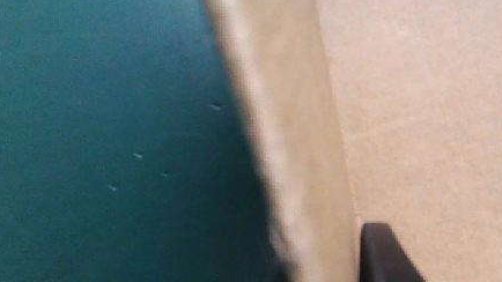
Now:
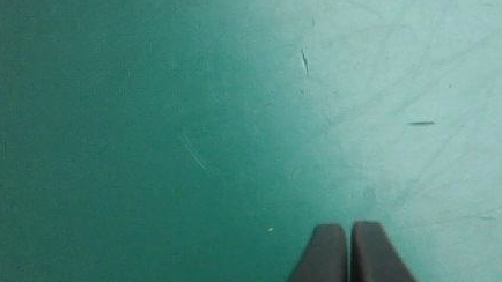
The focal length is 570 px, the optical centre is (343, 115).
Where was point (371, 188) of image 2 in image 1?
out of view
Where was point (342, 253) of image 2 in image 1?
on the gripper
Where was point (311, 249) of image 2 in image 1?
on the gripper
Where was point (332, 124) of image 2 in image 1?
out of view
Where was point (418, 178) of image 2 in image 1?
out of view
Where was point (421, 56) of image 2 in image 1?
out of view
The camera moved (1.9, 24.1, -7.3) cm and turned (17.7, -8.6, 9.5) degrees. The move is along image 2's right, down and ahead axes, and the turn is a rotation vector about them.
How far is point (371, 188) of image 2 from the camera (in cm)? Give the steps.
In image 1: out of view, so can't triangulate
Depth ≈ 20.2 cm
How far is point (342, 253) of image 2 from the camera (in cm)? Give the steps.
In image 1: it moves with the camera, so can't triangulate
Depth ≈ 10.1 cm
